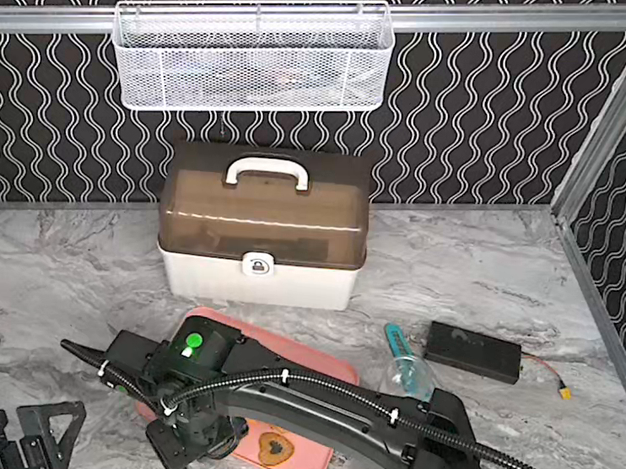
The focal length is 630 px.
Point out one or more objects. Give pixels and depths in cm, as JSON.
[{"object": "black battery pack with cable", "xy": [489, 356], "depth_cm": 100.2}]
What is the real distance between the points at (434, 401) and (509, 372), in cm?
51.7
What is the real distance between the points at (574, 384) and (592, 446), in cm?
10.1
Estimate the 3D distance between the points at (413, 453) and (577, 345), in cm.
67.6
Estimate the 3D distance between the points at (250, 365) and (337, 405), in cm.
8.4
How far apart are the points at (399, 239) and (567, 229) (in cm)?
37.1
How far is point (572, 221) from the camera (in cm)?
125.1
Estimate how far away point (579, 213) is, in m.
1.234
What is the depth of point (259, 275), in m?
0.967
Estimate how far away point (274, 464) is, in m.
0.898
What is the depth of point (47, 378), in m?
0.991
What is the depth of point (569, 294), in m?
1.105
